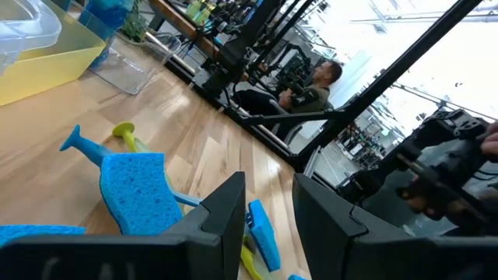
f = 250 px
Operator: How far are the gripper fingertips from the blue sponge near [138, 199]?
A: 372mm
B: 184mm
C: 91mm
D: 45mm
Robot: B
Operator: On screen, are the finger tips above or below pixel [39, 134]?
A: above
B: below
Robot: B
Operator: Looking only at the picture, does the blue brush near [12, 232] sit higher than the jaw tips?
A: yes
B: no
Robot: B
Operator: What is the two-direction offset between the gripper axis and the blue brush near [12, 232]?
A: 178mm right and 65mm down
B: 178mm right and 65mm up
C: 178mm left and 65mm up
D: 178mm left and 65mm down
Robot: D
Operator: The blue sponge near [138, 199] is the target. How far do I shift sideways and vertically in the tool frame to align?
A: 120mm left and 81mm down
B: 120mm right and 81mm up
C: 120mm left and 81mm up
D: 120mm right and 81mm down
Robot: A
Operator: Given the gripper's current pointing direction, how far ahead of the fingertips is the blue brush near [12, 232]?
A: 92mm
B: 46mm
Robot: B
